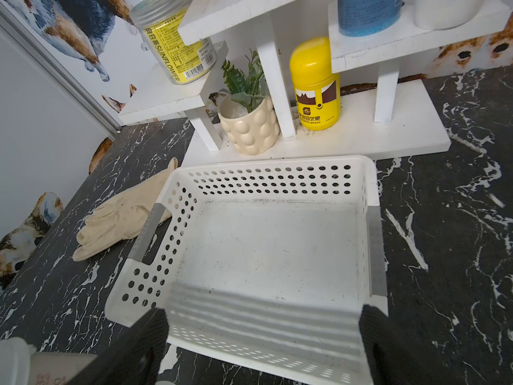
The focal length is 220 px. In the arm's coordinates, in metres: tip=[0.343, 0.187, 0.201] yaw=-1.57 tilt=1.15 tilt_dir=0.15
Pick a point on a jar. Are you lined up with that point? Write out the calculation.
Jar: at (156, 16)
Going straight down, the gripper lands at: (317, 352)
Error right in the image ≈ -0.120 m
Error up in the image ≈ 0.301 m
Image right, in the arm's axes = (cos(yaw), sin(yaw)) = (cos(-1.57), sin(-1.57)) = (0.001, -1.000)
Image up, in the arm's axes = (-sin(yaw), cos(yaw)) = (1.000, 0.001)
Move = error right × image right + error up × image up = -0.120 × (0.001, -1.000) + 0.301 × (1.000, 0.001) = (0.301, 0.120) m
Target = tip + move = (0.343, 0.187) + (0.301, 0.120) = (0.644, 0.307) m
Length of the move = √(0.301² + 0.120²) = 0.324 m
Lined up (within 0.02 m)? 0.324 ≥ 0.02, so no
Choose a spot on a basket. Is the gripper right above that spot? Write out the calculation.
Basket: at (263, 274)
Going straight down, the gripper lands at: (317, 352)
Error right in the image ≈ -0.062 m
Error up in the image ≈ 0.083 m
Image right, in the arm's axes = (cos(yaw), sin(yaw)) = (cos(-1.57), sin(-1.57)) = (0.001, -1.000)
Image up, in the arm's axes = (-sin(yaw), cos(yaw)) = (1.000, 0.001)
Move = error right × image right + error up × image up = -0.062 × (0.001, -1.000) + 0.083 × (1.000, 0.001) = (0.083, 0.062) m
Target = tip + move = (0.343, 0.187) + (0.083, 0.062) = (0.426, 0.249) m
Length of the move = √(0.083² + 0.062²) = 0.104 m
Lined up (within 0.02 m)? 0.104 ≥ 0.02, so no
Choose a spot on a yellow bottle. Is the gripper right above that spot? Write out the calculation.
Yellow bottle: at (315, 81)
Going straight down, the gripper lands at: (317, 352)
Error right in the image ≈ 0.052 m
Error up in the image ≈ 0.301 m
Image right, in the arm's axes = (cos(yaw), sin(yaw)) = (cos(-1.57), sin(-1.57)) = (0.001, -1.000)
Image up, in the arm's axes = (-sin(yaw), cos(yaw)) = (1.000, 0.001)
Move = error right × image right + error up × image up = 0.052 × (0.001, -1.000) + 0.301 × (1.000, 0.001) = (0.301, -0.052) m
Target = tip + move = (0.343, 0.187) + (0.301, -0.052) = (0.644, 0.135) m
Length of the move = √(0.301² + (-0.052)²) = 0.305 m
Lined up (within 0.02 m)? 0.305 ≥ 0.02, so no
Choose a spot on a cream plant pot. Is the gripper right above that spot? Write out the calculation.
Cream plant pot: at (252, 131)
Going straight down, the gripper lands at: (317, 352)
Error right in the image ≈ -0.059 m
Error up in the image ≈ 0.283 m
Image right, in the arm's axes = (cos(yaw), sin(yaw)) = (cos(-1.57), sin(-1.57)) = (0.001, -1.000)
Image up, in the arm's axes = (-sin(yaw), cos(yaw)) = (1.000, 0.001)
Move = error right × image right + error up × image up = -0.059 × (0.001, -1.000) + 0.283 × (1.000, 0.001) = (0.283, 0.059) m
Target = tip + move = (0.343, 0.187) + (0.283, 0.059) = (0.626, 0.246) m
Length of the move = √(0.283² + 0.059²) = 0.289 m
Lined up (within 0.02 m)? 0.289 ≥ 0.02, so no
